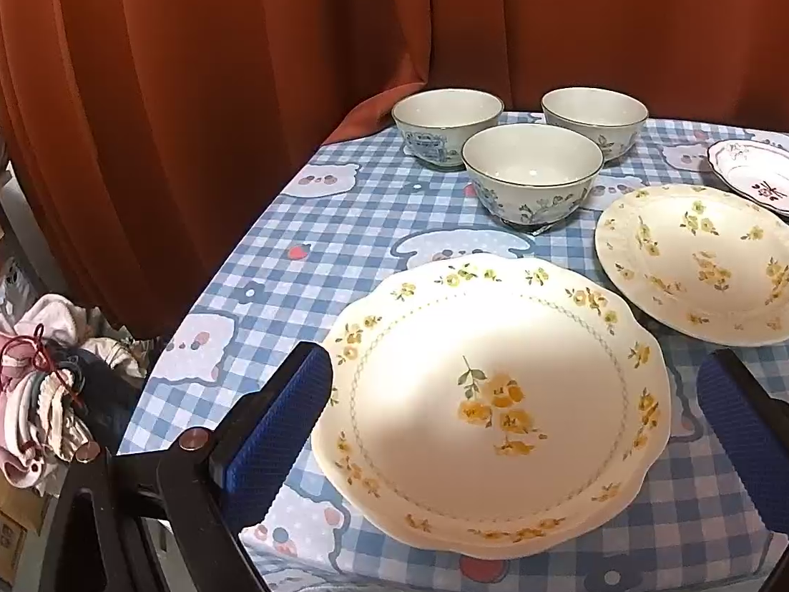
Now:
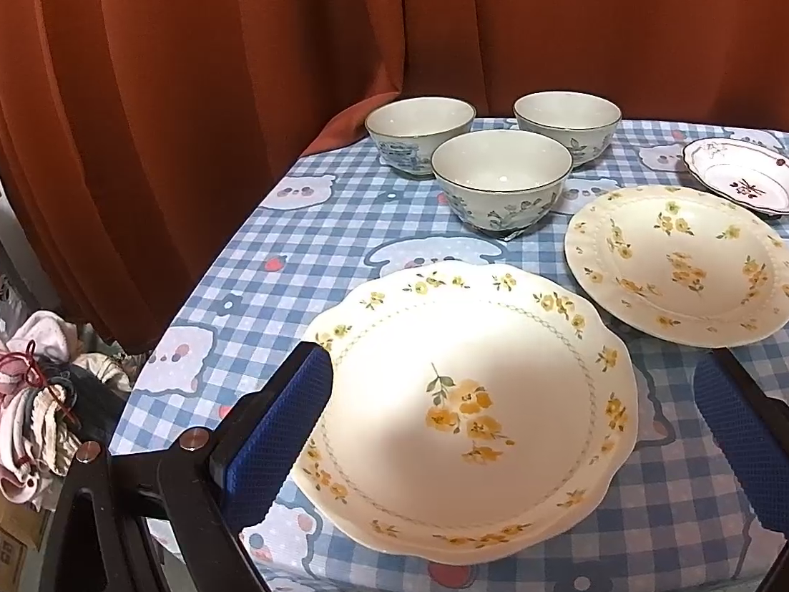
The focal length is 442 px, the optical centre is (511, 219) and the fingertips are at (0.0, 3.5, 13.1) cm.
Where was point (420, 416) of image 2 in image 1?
[452, 409]
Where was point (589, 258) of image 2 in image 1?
[619, 254]
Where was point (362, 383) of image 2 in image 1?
[392, 376]
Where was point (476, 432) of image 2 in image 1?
[508, 425]
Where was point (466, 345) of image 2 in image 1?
[497, 338]
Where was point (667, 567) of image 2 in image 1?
[694, 561]
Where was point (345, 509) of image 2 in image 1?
[378, 503]
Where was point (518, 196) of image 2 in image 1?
[551, 191]
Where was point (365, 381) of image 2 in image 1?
[395, 374]
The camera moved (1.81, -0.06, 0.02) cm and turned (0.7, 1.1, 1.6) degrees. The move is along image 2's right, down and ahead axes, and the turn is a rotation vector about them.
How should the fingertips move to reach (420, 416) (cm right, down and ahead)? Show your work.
Match in image 1: (452, 409)
Lens distortion: too large to triangulate
Estimated depth ≈ 24.8 cm
Right of the camera ≈ -5.6 cm
Down from the camera ≈ 12.1 cm
Offset = (right, down, depth) - fingertips = (-5.6, 12.1, 24.8) - (0.0, 3.5, 13.1) = (-5.6, 8.6, 11.7) cm
Between the fingers? no
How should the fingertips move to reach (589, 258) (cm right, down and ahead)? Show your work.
Match in image 1: (619, 254)
Lens distortion: too large to triangulate
Estimated depth ≈ 33.5 cm
Right of the camera = (x - centre x) × depth / focal length = (589 - 511) × 33.5 / 442 = 5.9 cm
Down from the camera = (y - centre y) × depth / focal length = (258 - 219) × 33.5 / 442 = 3.0 cm
Offset = (right, down, depth) - fingertips = (5.9, 3.0, 33.5) - (0.0, 3.5, 13.1) = (5.9, -0.5, 20.4) cm
Between the fingers? no
